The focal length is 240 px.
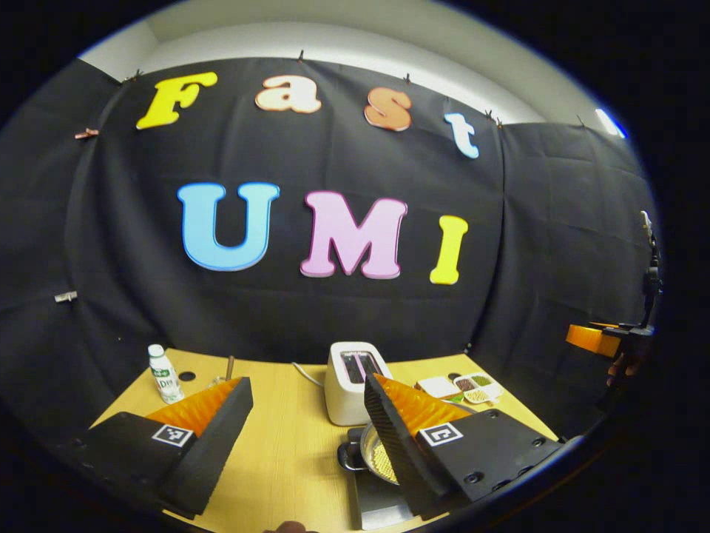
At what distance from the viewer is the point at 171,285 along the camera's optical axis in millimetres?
599

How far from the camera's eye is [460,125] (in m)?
0.871

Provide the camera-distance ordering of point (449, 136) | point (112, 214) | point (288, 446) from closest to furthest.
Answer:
point (288, 446)
point (112, 214)
point (449, 136)

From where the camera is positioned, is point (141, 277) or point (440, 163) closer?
point (141, 277)

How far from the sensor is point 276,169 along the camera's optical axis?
65.3 centimetres

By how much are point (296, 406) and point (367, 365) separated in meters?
0.233

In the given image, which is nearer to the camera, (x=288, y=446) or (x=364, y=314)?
(x=288, y=446)

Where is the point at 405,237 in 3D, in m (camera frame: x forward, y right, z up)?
(0.849, 0.188, 0.120)

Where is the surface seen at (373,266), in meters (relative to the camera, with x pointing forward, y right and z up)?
(0.822, 0.066, -0.001)

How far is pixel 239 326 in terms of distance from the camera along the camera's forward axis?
71.5cm

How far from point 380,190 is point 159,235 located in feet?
2.500

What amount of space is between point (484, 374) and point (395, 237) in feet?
2.213

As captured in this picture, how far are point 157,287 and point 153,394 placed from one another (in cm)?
40.4

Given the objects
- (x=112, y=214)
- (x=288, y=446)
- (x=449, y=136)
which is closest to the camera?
(x=288, y=446)

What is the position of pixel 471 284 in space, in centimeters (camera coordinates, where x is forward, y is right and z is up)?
(102.2, 55.5, -9.1)

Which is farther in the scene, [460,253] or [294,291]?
[460,253]

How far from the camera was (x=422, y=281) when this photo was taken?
2.992ft

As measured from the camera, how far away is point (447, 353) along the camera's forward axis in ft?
3.452

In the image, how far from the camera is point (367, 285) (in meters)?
0.840

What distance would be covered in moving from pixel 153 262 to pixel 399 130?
1045mm

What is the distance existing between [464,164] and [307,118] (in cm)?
69.6

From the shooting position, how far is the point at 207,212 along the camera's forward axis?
23.55 inches

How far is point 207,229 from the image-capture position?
1.999ft
